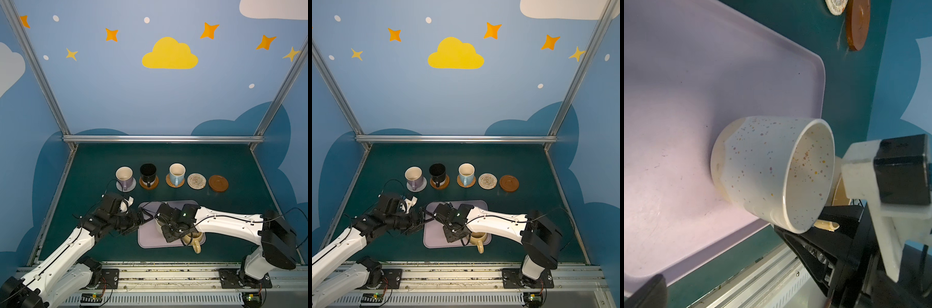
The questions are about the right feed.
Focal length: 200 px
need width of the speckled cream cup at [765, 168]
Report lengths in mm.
117
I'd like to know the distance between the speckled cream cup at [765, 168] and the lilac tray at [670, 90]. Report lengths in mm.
93
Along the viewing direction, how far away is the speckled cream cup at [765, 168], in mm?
155
